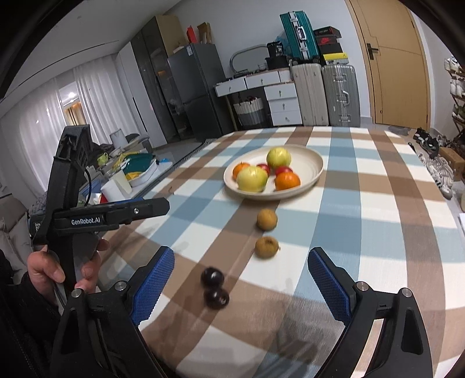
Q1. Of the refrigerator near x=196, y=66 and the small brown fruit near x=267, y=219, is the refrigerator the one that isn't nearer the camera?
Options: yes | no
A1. yes

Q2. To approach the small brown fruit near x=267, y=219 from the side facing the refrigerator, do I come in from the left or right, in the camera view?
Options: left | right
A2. left

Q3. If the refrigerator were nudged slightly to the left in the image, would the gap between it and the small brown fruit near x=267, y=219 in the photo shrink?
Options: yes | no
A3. no

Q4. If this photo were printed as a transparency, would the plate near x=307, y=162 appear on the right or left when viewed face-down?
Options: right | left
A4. left

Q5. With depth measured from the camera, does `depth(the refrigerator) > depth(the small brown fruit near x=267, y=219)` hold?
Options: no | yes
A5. yes

